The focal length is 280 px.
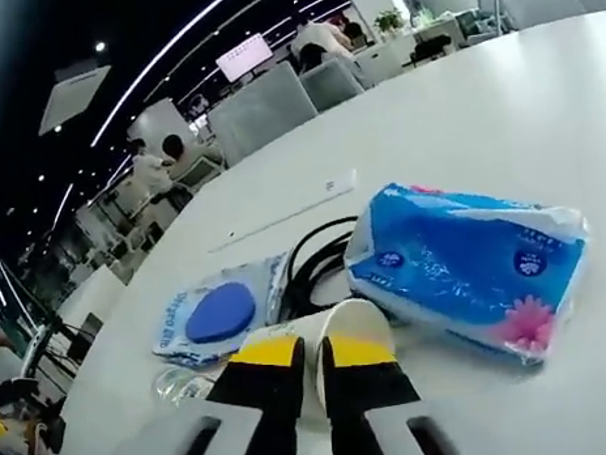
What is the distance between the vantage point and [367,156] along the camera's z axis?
0.430 metres

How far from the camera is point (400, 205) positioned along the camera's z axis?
6.38 inches

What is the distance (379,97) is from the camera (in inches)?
26.84

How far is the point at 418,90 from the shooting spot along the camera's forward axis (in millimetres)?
553

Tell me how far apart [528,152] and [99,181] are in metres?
6.925

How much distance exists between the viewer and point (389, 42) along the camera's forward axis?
2.419 meters

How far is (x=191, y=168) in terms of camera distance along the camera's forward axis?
8.954 feet

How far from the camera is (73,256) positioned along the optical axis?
164.89 inches

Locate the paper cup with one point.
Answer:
[349, 315]

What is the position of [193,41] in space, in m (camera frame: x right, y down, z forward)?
(-2.081, -3.463, 4.052)

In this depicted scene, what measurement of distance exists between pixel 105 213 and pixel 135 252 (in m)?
1.536

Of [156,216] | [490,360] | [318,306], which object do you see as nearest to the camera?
[490,360]

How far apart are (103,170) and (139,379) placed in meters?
6.511

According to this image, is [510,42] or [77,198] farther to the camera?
[77,198]

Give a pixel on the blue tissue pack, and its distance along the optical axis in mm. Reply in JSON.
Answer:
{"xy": [469, 264], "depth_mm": 134}

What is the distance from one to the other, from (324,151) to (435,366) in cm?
49.5

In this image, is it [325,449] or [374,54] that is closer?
[325,449]

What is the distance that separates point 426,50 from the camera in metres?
2.041

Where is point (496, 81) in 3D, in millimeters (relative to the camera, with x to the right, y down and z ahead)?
(360, -265, 367)
